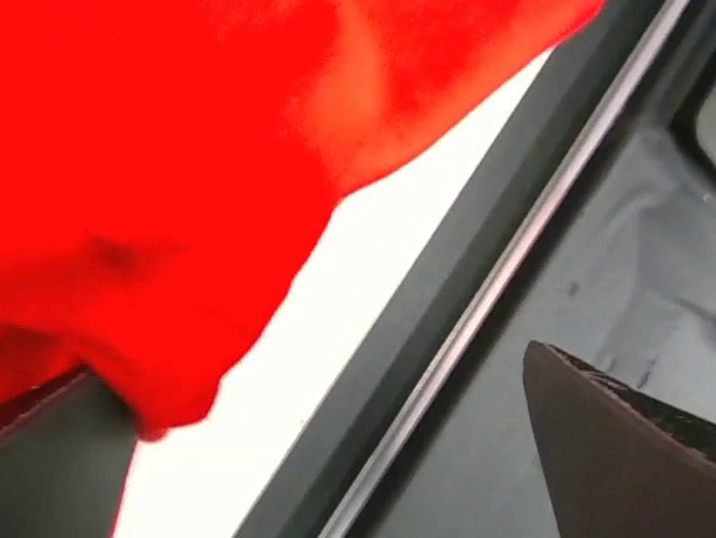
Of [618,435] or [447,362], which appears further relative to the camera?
[447,362]

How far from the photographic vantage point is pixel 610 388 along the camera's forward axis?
11.2 centimetres

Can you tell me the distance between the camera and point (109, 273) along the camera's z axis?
0.403 feet

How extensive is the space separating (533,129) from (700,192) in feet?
0.222

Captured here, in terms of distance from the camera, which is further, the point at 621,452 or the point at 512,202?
the point at 512,202

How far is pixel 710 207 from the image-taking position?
227 millimetres

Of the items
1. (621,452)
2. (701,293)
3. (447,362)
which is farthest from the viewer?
(701,293)

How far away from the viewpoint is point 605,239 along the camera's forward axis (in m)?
0.213

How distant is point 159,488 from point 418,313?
85mm

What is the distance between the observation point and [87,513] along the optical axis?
11.4cm

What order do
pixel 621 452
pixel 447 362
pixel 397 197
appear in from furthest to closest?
pixel 447 362, pixel 397 197, pixel 621 452

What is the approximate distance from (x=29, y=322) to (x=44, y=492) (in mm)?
35

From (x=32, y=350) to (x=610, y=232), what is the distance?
0.565 ft

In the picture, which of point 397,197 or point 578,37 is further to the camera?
point 578,37

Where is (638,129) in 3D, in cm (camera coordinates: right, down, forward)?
(8.9, -4.4, 21.0)

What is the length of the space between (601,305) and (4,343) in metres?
0.175

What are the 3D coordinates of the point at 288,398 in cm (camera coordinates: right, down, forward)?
(-1.8, 3.5, 17.3)

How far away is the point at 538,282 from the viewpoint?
0.207 m

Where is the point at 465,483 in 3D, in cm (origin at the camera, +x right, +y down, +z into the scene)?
(3.4, 6.8, 20.5)

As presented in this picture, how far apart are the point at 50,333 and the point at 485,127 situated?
4.95 inches

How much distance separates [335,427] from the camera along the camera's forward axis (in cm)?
18.4

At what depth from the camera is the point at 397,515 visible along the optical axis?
0.196 meters

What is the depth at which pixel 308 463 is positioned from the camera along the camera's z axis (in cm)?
18.1
